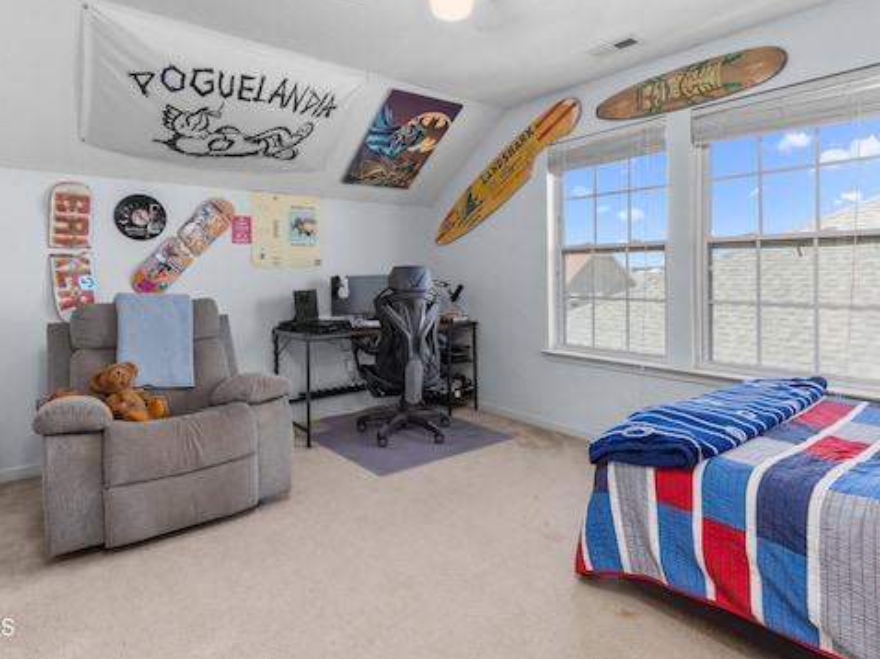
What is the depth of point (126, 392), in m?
2.572
